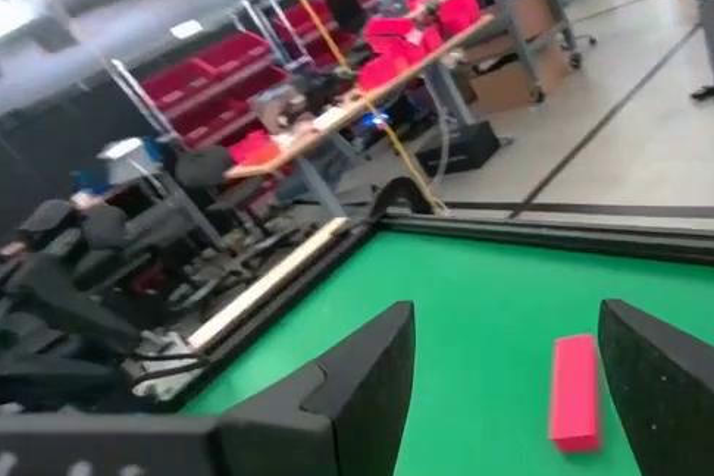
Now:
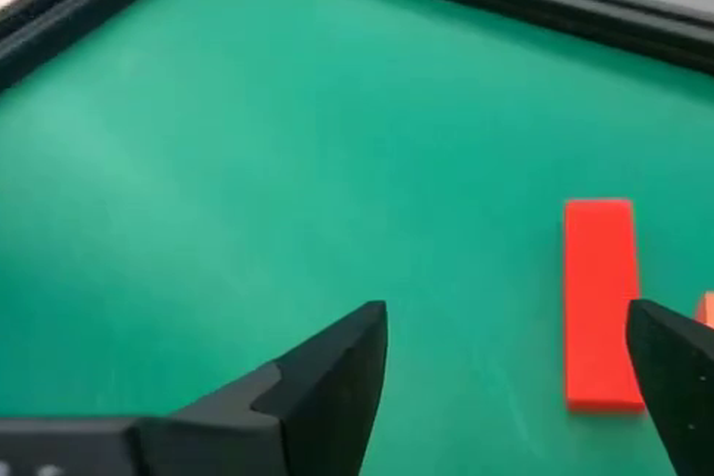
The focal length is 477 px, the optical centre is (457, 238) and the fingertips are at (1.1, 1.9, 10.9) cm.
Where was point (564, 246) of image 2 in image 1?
[553, 362]
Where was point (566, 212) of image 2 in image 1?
[556, 345]
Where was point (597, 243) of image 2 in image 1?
[571, 357]
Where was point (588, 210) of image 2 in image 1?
[568, 342]
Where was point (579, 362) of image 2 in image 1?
[559, 419]
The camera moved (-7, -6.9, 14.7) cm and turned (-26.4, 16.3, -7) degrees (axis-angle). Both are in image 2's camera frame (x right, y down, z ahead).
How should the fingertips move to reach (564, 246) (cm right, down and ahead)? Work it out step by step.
Match in image 1: (553, 362)
Lens distortion: small
With the camera's turn undone = (553, 362) rotated by (26.4, -16.3, 7) degrees = (412, 139)
Disparity in x = 412 - 564 = -152 px
Pixels from centre = 412 - 457 = -45 px
Depth = (focal length * move right - pixels from centre * move ahead) / disparity = (477 * (-7) - (-45) * 14.7) / (-152) = (-3339 - (-661.5)) / (-152) = -2677.5 / (-152) = 17.6 cm
Right of the camera = (x - centre x) * depth / focal length = (564 - 457) * 17.6 / 477 = 3.9 cm
Down from the camera = (y - centre y) * depth / focal length = (246 - 238) * 17.6 / 477 = 0.3 cm
From the fingertips = (right, down, depth) - fingertips = (3.9, 0.3, 17.6) - (1.1, 1.9, 10.9) = (2.8, -1.6, 6.7) cm
If I closed now, would that point be between the fingertips? no
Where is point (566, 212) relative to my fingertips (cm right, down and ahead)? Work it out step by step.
Match in image 1: (556, 345)
Lens distortion: small
With the camera's turn undone = (556, 345) rotated by (26.4, -16.3, 7) degrees = (417, 123)
Disparity in x = 417 - 566 = -149 px
Pixels from centre = 417 - 457 = -40 px
Depth = (focal length * move right - pixels from centre * move ahead) / disparity = (477 * (-7) - (-40) * 14.7) / (-149) = (-3339 - (-588)) / (-149) = -2751 / (-149) = 18.5 cm
Right of the camera = (x - centre x) * depth / focal length = (566 - 457) * 18.5 / 477 = 4.2 cm
Down from the camera = (y - centre y) * depth / focal length = (212 - 238) * 18.5 / 477 = -1.0 cm
From the fingertips = (right, down, depth) - fingertips = (4.2, -1.0, 18.5) - (1.1, 1.9, 10.9) = (3.1, -2.9, 7.6) cm
If I closed now, would that point be between the fingertips? no
